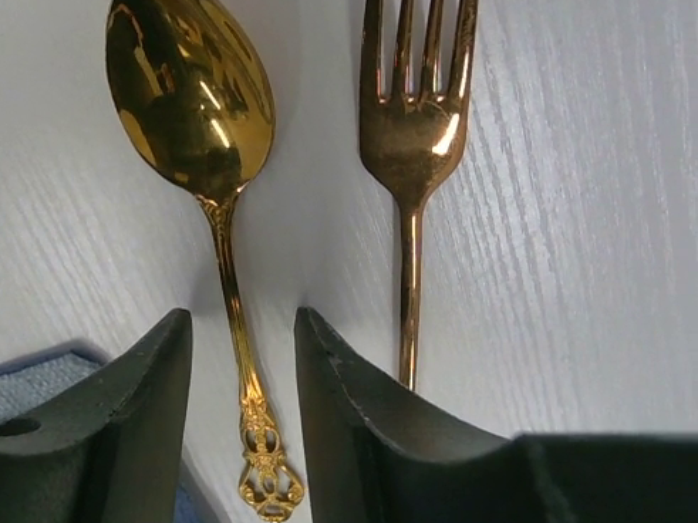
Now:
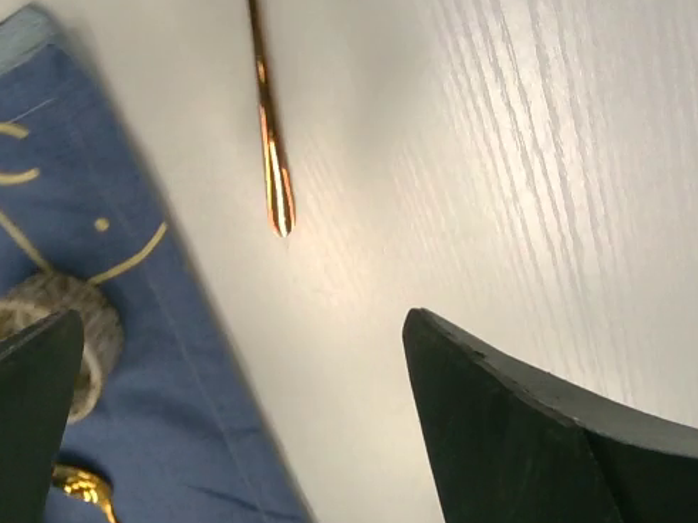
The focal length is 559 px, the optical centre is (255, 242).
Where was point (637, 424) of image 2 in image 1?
on the gripper
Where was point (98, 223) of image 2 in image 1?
out of view
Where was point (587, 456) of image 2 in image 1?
on the gripper
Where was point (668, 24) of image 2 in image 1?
out of view
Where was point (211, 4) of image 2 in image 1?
hidden
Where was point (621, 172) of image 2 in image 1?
out of view
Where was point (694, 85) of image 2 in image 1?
out of view
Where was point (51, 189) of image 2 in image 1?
out of view
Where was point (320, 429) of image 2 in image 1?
out of view
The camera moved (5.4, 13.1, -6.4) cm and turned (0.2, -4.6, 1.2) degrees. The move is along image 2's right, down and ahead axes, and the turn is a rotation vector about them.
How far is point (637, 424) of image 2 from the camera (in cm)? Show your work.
Same point in image 1: it moves with the camera, so can't triangulate
Depth ≈ 7.5 cm
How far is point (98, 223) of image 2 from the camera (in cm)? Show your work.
Same point in image 1: out of view, so can't triangulate
Depth ≈ 26.4 cm
